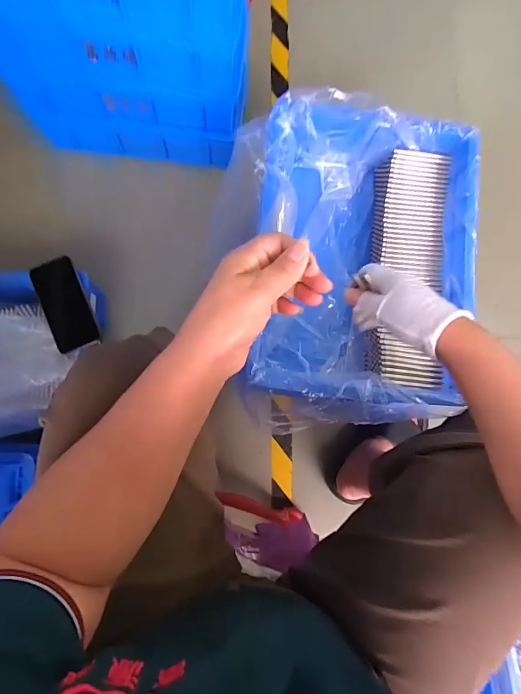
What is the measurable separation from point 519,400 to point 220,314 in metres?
0.254

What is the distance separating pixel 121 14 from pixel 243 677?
0.742 meters

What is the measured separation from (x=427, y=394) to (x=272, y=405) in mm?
350

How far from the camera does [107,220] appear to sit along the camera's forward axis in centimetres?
93.6

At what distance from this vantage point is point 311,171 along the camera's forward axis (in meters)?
0.637

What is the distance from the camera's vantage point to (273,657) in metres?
0.231

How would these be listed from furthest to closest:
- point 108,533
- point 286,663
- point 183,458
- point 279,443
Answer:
point 279,443
point 183,458
point 108,533
point 286,663

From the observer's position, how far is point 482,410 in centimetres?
34.1

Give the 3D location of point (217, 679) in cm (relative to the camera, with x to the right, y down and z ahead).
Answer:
(-2.3, 18.0, 21.1)

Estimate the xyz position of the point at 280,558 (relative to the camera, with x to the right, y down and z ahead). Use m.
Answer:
(0.029, 0.301, 0.552)

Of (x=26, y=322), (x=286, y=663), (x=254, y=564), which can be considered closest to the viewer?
(x=286, y=663)

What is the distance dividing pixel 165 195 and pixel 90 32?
1.458 feet

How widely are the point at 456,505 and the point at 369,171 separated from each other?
52.0 cm

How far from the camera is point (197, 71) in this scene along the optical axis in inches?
24.30

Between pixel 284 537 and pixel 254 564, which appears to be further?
pixel 284 537

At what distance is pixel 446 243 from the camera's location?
57.7cm

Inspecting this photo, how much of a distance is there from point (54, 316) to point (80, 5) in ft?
1.469

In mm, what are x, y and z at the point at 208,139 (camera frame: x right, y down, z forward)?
(-103, -417, 780)

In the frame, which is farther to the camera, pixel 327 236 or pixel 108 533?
pixel 327 236

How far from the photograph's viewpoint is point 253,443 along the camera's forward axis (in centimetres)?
77.7

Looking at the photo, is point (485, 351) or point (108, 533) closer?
point (108, 533)

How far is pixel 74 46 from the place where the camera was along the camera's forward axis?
59.0cm

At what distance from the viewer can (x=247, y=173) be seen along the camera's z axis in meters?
0.548
